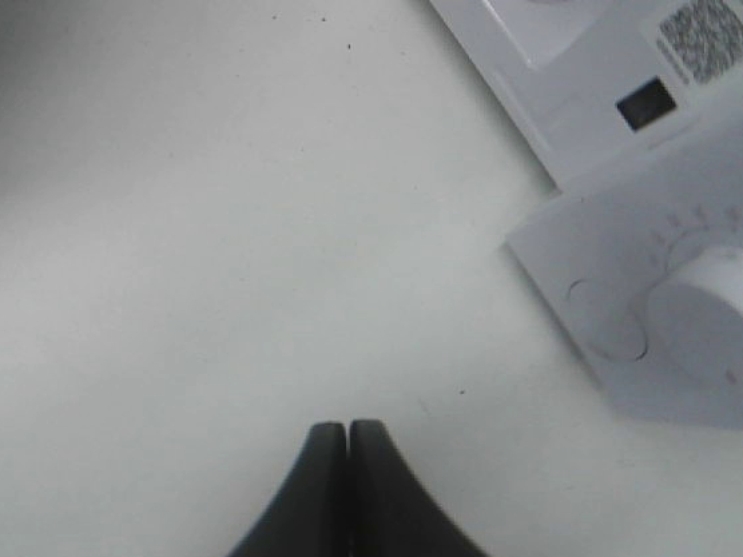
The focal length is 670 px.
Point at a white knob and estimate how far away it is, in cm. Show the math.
Location: (704, 310)
Opposite edges: (704, 249), (704, 382)
Size in pixels = 382 − 249 = 133 px
Actual size ≈ 3.6 cm
Depth = focal length × actual size / size in pixels = 670 × 3.6 / 133 = 18.1 cm
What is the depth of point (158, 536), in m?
0.248
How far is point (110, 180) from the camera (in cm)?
25.7
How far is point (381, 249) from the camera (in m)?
0.280
